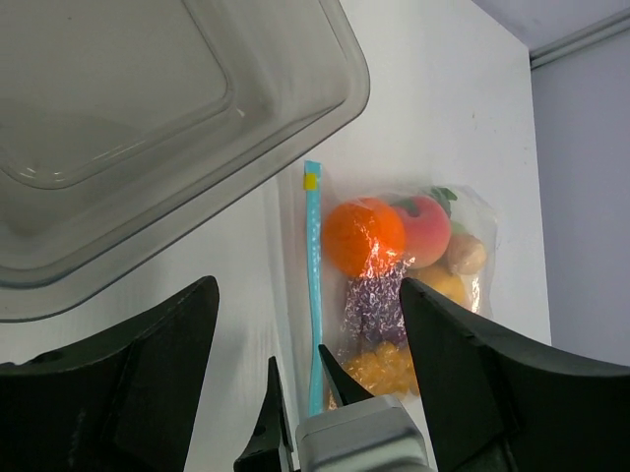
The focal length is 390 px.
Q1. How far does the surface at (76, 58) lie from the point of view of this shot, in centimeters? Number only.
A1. 26.5

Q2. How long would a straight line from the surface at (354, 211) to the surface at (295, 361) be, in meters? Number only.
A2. 0.147

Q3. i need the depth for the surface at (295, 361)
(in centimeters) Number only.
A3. 35.0

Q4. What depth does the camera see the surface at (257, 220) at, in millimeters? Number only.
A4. 341

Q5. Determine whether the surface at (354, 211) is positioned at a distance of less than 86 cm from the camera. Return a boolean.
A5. true

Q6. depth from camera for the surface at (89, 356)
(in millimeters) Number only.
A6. 74

